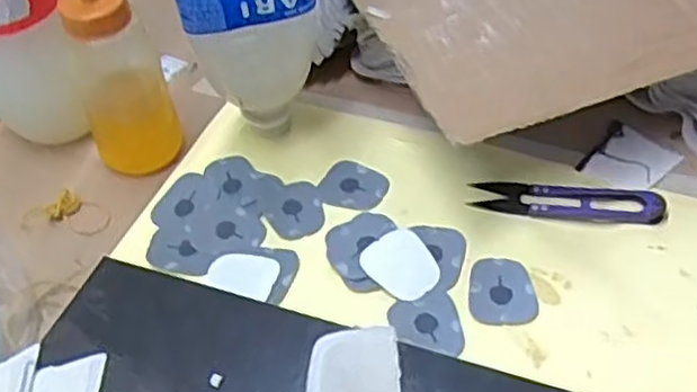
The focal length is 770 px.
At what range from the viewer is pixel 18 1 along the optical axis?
0.416m

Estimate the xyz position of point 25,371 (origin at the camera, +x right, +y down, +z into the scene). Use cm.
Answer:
(-14.4, 7.8, 34.7)

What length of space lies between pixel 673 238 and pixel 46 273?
0.336m

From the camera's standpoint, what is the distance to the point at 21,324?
40.2 cm

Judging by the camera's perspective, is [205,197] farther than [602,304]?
Yes

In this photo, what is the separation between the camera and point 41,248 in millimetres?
436

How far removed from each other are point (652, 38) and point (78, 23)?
0.300 metres

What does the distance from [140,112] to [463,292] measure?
0.676 feet

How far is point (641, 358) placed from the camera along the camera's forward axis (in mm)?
361

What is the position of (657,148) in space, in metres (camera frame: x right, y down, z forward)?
(0.178, -0.028, 0.444)

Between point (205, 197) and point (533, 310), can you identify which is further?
point (205, 197)

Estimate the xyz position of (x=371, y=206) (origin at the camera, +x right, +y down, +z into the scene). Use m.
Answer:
(0.013, 0.006, 0.432)

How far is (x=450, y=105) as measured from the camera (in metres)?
0.393

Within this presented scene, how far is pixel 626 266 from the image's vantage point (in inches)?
15.49

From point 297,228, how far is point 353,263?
0.136ft

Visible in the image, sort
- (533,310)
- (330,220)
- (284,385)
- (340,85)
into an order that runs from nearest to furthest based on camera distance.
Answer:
(284,385) < (533,310) < (330,220) < (340,85)

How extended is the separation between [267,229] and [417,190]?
8.7cm

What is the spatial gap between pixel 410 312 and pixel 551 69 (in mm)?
146

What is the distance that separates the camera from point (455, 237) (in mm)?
411

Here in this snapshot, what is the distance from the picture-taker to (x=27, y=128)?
1.569 feet

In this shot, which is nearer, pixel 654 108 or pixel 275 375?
pixel 275 375

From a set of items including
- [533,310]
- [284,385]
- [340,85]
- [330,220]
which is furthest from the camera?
[340,85]

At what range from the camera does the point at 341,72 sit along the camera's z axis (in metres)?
0.500
